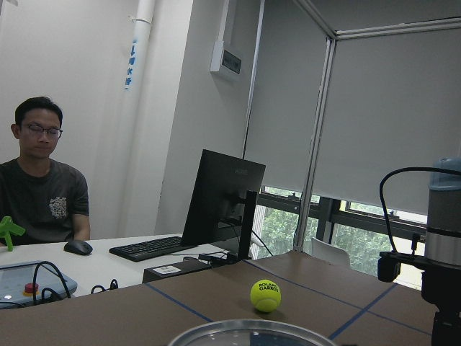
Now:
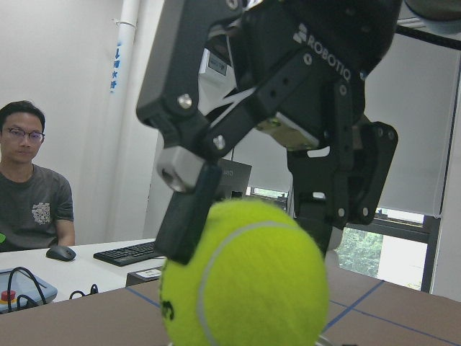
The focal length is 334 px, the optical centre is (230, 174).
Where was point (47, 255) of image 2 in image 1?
[65, 249]
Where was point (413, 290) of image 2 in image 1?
hidden
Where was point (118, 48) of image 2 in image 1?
[133, 45]
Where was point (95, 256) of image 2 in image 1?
[111, 251]
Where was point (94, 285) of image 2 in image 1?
[114, 280]
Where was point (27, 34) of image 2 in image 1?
[44, 30]
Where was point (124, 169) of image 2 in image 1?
[137, 165]
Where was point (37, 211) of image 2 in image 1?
[54, 205]
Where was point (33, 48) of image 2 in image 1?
[50, 45]
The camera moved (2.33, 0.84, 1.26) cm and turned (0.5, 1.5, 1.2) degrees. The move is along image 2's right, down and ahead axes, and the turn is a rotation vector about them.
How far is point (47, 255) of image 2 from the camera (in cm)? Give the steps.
Match in image 1: (65, 249)
Lens distortion: small
Corrected for the turn = (65, 249) rotated by (-0.5, -1.5, -1.2) degrees = (55, 257)
Parallax in x = 55 - 47 = 8 px, too small to triangulate
Depth ≈ 121.4 cm
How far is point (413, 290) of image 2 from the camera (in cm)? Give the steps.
Match in image 1: hidden, so can't triangulate
Depth ≈ 109.0 cm
